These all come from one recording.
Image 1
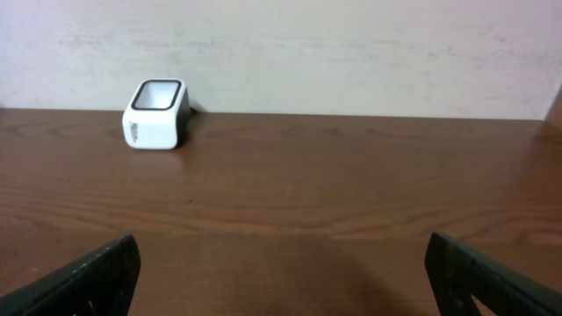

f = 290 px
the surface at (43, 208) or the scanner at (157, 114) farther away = the scanner at (157, 114)
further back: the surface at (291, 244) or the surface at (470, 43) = the surface at (470, 43)
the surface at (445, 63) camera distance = 53.5 centimetres
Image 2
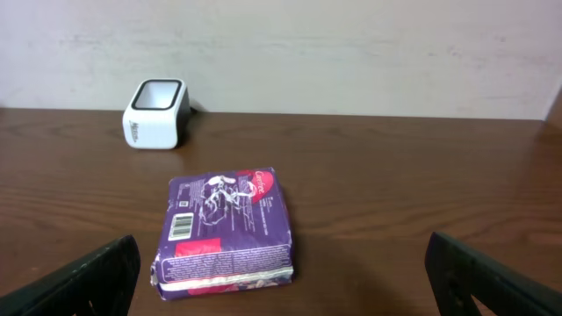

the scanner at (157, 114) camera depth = 44.4 centimetres
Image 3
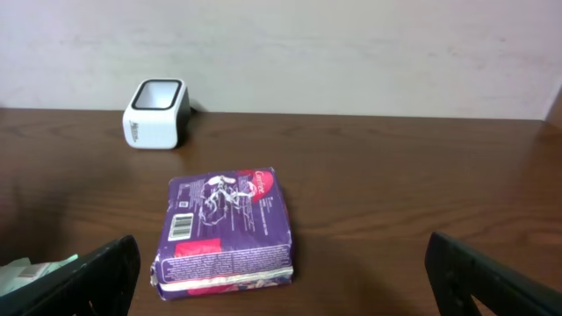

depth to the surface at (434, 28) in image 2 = 50.4 centimetres
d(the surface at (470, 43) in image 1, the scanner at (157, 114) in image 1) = 56.2 centimetres
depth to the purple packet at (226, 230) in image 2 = 23.7 centimetres
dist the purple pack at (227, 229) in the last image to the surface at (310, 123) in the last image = 36.3 centimetres
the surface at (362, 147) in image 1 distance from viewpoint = 48.1 centimetres
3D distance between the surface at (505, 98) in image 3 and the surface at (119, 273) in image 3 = 71.4 centimetres
